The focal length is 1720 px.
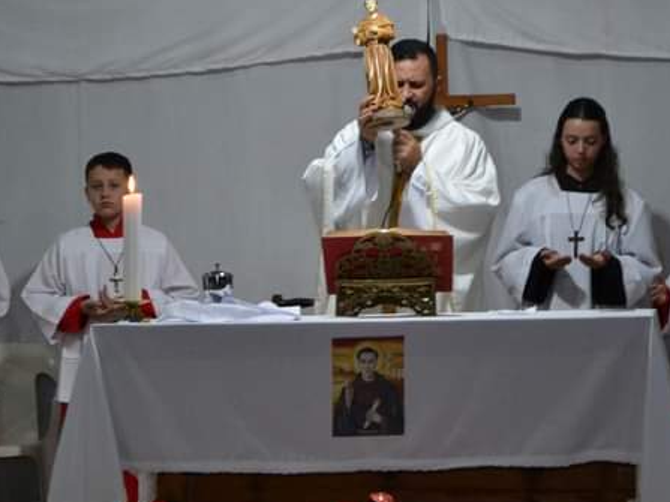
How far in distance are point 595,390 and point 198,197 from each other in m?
3.95

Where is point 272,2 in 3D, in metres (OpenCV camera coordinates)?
(-0.32, -1.25, 8.68)

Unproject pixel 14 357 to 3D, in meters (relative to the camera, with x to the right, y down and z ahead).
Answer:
(-1.66, 0.55, 8.90)

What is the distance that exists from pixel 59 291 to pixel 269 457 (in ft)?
10.1

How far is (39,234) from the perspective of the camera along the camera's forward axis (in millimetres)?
9002

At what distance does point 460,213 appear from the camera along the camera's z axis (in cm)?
696

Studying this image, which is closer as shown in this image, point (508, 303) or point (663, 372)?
point (663, 372)

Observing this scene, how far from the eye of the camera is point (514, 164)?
27.8 ft

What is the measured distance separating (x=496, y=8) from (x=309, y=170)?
2.05 metres

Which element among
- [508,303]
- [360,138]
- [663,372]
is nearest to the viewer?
[663,372]

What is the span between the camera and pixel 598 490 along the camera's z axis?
5463 millimetres

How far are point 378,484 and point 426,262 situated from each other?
0.73 m

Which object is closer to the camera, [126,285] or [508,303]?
[126,285]

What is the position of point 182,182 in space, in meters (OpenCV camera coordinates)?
(-0.79, -0.36, 8.90)

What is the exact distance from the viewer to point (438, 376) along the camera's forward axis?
5.34 meters

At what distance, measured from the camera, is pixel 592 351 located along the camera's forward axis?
530 centimetres

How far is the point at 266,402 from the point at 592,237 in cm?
270

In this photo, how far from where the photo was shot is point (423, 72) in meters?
6.97

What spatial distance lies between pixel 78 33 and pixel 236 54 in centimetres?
85

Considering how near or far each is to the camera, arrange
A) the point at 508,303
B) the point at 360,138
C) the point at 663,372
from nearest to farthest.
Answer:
the point at 663,372, the point at 360,138, the point at 508,303

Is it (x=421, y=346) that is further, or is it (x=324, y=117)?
(x=324, y=117)

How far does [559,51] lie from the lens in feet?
27.7

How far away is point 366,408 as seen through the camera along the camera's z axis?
5370 mm
